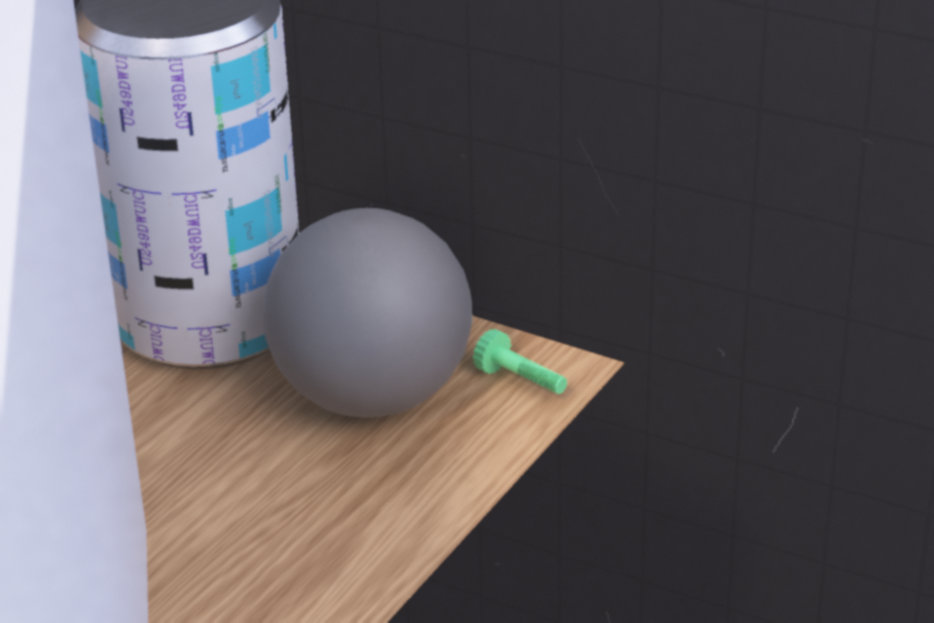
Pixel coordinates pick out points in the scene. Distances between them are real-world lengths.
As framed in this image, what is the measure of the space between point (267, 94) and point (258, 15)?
26mm

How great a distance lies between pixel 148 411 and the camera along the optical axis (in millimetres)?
671

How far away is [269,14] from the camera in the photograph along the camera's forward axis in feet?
2.11

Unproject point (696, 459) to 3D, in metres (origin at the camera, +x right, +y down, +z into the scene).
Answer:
(0.099, 0.064, 0.887)

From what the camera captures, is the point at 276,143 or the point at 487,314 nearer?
the point at 276,143

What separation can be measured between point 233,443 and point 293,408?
0.03 m

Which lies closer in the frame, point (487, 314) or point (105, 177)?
point (105, 177)

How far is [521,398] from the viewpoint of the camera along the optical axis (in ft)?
2.21

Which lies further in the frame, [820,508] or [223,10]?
[820,508]

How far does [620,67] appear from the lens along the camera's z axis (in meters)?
0.80

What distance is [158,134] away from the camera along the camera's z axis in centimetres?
63.7

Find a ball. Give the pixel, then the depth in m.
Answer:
[367, 312], 0.623 m

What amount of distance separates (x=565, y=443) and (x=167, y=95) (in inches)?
13.47

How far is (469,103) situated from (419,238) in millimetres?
218

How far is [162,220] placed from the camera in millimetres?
655

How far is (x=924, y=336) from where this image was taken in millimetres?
800

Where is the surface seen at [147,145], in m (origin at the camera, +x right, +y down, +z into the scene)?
(-0.100, -0.052, 0.640)

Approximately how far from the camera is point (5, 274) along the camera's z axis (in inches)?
12.90
